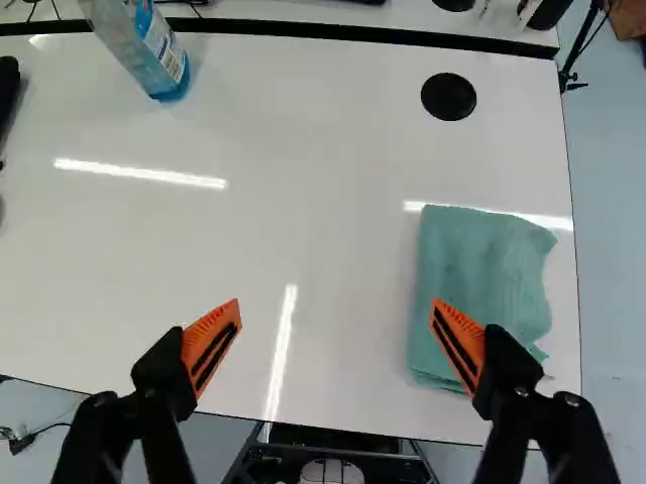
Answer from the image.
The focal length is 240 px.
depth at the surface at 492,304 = 296 millimetres
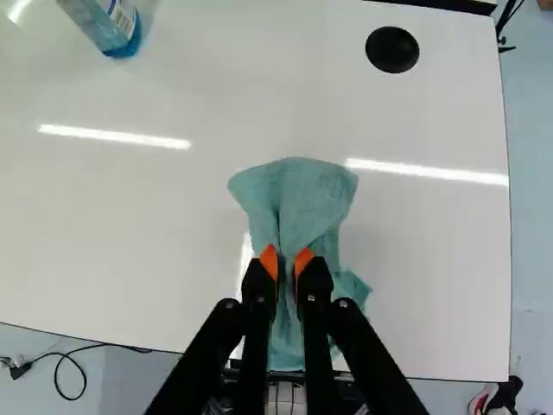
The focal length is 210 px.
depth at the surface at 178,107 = 332 millimetres
